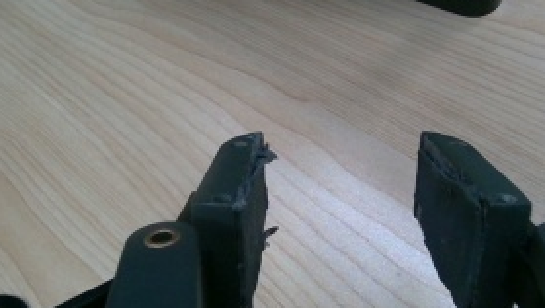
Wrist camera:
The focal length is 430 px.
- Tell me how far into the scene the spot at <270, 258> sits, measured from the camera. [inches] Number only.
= 6.6
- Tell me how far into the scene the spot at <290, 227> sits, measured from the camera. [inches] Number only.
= 6.7
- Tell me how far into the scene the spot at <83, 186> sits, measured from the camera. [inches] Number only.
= 8.2
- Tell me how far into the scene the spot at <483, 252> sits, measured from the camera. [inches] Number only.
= 2.8
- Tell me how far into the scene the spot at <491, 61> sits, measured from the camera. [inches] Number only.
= 7.1
